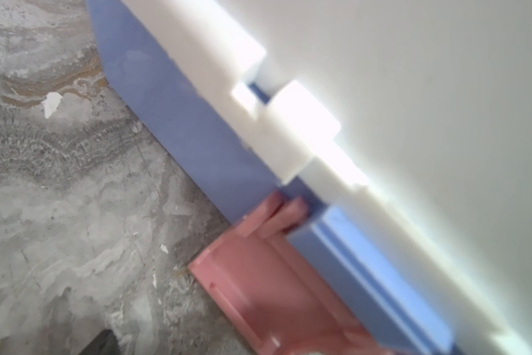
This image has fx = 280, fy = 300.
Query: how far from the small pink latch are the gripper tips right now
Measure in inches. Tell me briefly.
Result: Roughly 0.9 in.
